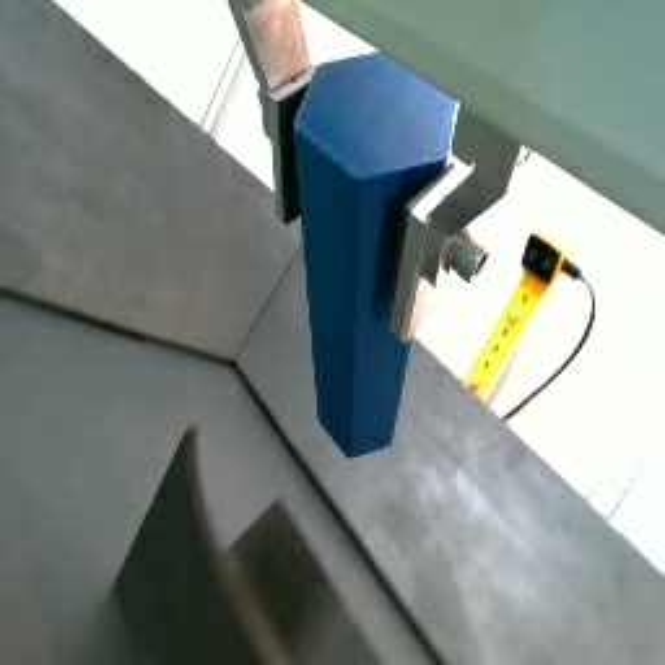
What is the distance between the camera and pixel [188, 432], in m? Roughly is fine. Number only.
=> 0.19
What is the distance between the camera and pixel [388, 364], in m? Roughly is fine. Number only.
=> 0.17
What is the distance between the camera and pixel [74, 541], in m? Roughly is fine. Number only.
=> 0.20
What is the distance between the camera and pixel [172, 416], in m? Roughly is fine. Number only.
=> 0.34
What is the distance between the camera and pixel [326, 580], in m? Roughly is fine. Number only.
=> 0.25
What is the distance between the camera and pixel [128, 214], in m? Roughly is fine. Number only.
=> 0.40
